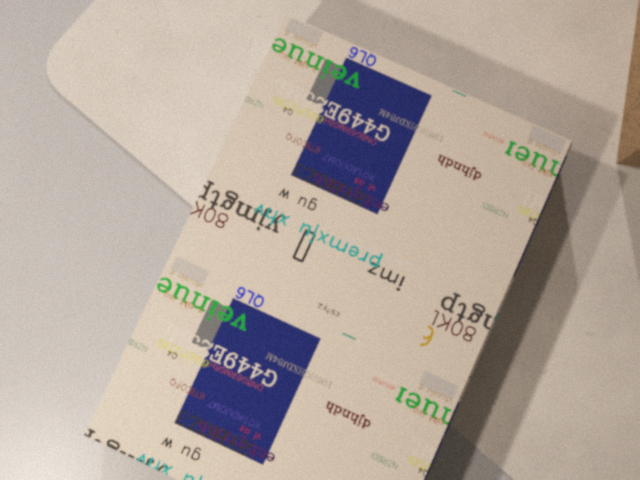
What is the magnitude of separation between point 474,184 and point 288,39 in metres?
0.103

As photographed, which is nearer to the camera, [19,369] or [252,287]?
[252,287]

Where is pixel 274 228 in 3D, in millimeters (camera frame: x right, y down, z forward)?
(-19, -5, 397)

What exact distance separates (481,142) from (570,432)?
0.445 feet

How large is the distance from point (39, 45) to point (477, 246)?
0.224 m

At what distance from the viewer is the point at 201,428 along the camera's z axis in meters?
0.387

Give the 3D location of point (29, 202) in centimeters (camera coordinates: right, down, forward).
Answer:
(-13.4, -1.7, 42.8)

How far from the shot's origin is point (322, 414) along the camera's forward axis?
0.388m

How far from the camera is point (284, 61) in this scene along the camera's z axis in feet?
1.330

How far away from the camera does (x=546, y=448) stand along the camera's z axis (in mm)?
413

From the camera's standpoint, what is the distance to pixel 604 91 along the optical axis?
1.417 ft

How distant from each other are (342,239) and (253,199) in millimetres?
42

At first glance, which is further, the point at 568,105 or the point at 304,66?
the point at 568,105

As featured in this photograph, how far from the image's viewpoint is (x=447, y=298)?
393 mm

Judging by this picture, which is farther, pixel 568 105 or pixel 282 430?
pixel 568 105

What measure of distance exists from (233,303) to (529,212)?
132 mm

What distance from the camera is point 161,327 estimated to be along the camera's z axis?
0.392m

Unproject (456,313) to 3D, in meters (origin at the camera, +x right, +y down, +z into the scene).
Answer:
(0.058, 0.031, 0.392)

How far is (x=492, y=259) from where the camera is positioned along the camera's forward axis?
39.5cm

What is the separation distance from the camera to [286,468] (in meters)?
0.385
